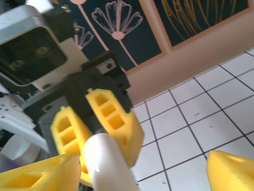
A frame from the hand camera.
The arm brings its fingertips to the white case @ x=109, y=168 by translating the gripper 0.7 inches to the left, 0.3 inches down and 0.1 inches forward.
